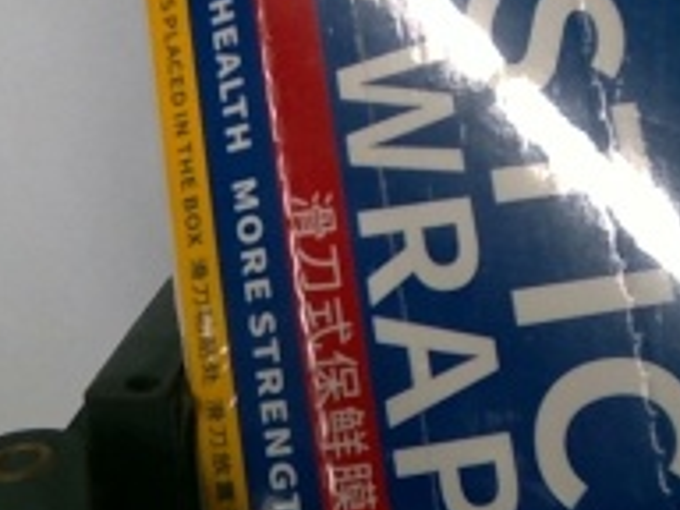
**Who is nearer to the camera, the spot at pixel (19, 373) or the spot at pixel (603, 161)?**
the spot at pixel (603, 161)

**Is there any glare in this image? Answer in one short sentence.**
Yes, a bright streak of glare crosses the upper right of the image.

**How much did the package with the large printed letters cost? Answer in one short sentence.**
The photo doesn't show what the package cost, so I can't tell.

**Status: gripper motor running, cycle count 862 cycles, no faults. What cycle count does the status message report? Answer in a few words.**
862 cycles

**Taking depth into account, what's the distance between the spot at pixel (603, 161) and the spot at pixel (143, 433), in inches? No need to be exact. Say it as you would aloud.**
two inches

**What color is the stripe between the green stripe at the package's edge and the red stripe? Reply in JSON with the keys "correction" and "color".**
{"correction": "The stripe at the package's edge is yellow, not green.", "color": "blue"}

